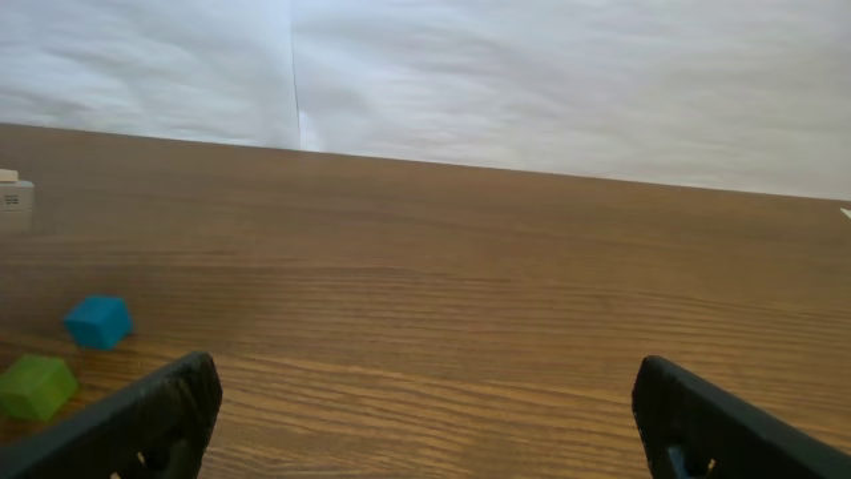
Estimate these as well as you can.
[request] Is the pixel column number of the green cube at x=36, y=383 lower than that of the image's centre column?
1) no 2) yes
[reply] 2
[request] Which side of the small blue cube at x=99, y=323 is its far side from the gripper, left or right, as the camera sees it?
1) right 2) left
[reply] 2
